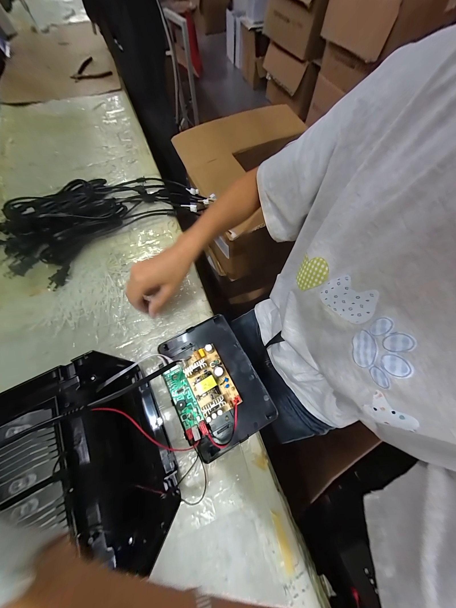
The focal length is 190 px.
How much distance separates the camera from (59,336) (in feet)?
1.157

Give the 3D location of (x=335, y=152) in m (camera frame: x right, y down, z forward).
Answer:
(0.121, -0.171, 0.219)

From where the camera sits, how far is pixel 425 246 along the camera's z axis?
0.519 ft

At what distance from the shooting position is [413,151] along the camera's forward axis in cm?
16.3

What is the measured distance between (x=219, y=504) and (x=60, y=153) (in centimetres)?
91.5

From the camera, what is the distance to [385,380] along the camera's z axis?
0.193 m

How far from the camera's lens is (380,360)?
0.198 meters

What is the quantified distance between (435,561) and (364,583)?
595 mm

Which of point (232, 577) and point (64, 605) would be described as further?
point (232, 577)

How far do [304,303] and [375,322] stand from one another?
10.0cm

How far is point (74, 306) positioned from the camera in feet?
1.223

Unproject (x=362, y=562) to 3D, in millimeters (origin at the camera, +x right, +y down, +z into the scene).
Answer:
(332, 637, 477)

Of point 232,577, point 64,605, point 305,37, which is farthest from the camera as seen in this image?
point 305,37

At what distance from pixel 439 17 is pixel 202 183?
1.640 meters

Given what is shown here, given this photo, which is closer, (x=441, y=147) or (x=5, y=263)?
(x=441, y=147)

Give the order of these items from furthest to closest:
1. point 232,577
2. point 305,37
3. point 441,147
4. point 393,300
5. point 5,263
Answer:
1. point 305,37
2. point 5,263
3. point 232,577
4. point 393,300
5. point 441,147

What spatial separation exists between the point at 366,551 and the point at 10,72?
180.9 centimetres

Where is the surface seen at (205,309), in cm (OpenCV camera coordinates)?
(-4.3, 1.0, 37.4)

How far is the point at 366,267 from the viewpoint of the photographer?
20.5 cm

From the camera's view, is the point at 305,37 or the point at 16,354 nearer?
the point at 16,354

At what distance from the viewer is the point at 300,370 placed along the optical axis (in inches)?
15.70

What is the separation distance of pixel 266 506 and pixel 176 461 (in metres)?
0.135

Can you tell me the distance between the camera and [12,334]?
1.161ft
